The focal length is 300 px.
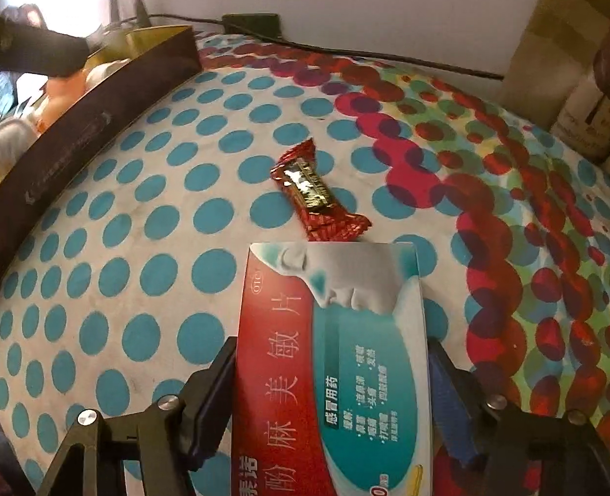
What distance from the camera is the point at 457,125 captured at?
7.60 inches

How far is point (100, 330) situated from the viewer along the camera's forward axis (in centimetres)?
13.3

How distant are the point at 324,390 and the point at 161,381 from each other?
79 mm

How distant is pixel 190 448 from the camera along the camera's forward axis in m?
0.061

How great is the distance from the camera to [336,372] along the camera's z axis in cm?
9.6

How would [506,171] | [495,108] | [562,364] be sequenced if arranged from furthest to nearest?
[495,108], [506,171], [562,364]

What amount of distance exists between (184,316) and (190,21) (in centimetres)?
46.1

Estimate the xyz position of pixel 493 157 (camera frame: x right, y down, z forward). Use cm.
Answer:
(12.8, -6.5, 17.2)

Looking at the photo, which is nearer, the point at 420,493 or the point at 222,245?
the point at 420,493

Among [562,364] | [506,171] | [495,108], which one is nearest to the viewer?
[562,364]

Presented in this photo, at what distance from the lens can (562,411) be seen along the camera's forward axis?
8.7cm

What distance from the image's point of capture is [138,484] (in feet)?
0.301

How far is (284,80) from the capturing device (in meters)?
0.236

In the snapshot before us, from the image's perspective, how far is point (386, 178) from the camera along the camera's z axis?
16.8 cm

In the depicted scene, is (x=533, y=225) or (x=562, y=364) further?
(x=533, y=225)

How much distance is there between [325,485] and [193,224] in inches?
5.58

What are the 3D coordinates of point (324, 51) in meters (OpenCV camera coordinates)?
(0.015, -0.201, 0.262)

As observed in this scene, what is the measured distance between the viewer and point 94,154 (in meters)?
0.210

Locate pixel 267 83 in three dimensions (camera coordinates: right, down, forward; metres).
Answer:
(-0.035, -0.144, 0.236)

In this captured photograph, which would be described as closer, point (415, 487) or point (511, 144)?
point (415, 487)

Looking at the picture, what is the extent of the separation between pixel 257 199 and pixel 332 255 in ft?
0.219

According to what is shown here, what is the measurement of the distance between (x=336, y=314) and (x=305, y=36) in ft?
1.075

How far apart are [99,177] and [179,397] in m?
0.202
